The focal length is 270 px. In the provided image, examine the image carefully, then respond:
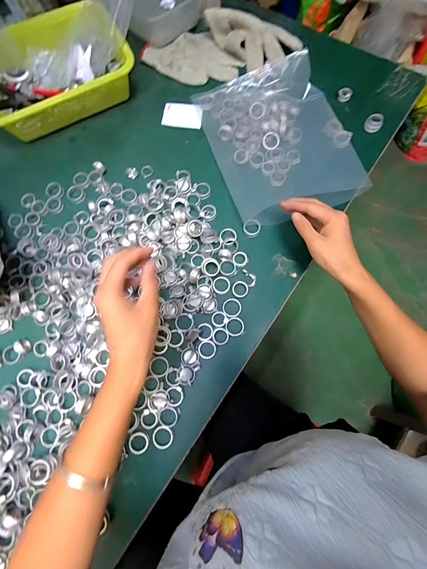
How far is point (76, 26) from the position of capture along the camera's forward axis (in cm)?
49.1

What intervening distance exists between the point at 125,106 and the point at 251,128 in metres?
0.252

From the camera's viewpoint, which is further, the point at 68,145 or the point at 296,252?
the point at 68,145

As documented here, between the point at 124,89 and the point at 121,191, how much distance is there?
20.2cm

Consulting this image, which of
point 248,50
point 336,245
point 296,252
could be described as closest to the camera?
point 336,245

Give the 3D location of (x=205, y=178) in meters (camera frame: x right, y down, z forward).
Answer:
(-0.014, -0.182, 0.465)

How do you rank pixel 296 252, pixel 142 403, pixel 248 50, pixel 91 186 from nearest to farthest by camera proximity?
pixel 142 403 → pixel 296 252 → pixel 91 186 → pixel 248 50

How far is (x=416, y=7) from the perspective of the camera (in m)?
0.995

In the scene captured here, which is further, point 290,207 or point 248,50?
point 248,50

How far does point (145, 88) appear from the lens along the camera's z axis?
0.528m

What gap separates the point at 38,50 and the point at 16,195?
0.938 feet

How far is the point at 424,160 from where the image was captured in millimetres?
1388

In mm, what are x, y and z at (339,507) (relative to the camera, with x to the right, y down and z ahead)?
(91, 161, 195)

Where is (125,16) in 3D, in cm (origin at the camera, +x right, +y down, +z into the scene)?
(-14.6, -44.5, 44.8)

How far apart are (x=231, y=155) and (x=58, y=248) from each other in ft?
1.077

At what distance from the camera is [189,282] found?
41.3cm

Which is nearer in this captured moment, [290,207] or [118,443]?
[118,443]

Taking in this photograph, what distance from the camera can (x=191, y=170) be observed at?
0.475 metres

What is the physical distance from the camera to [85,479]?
244 millimetres

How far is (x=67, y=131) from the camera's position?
19.67 inches

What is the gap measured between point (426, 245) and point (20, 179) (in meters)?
1.459

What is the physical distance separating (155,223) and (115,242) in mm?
70

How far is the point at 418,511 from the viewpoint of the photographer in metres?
0.178
